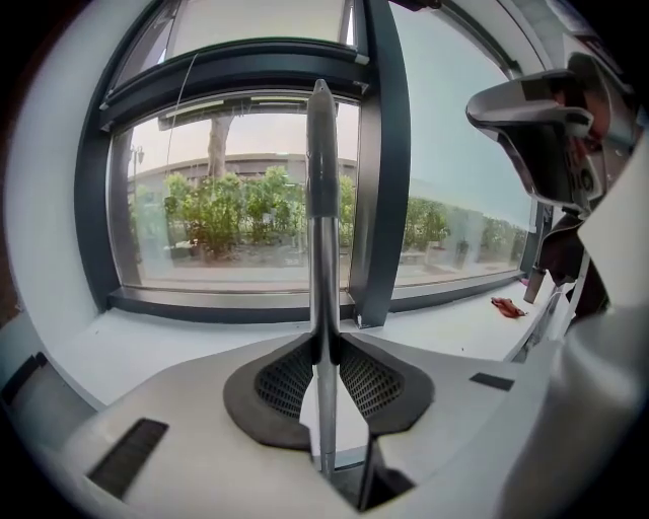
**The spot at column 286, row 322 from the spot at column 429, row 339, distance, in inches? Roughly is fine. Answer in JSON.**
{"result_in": 15}

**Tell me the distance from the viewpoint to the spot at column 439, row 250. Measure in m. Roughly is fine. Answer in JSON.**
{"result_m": 0.52}

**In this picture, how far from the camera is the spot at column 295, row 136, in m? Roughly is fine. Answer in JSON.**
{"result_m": 0.34}

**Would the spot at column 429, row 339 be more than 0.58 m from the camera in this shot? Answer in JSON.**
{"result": false}

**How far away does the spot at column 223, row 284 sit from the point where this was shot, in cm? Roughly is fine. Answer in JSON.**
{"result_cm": 40}

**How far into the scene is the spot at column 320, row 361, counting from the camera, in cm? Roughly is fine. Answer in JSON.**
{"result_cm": 10}

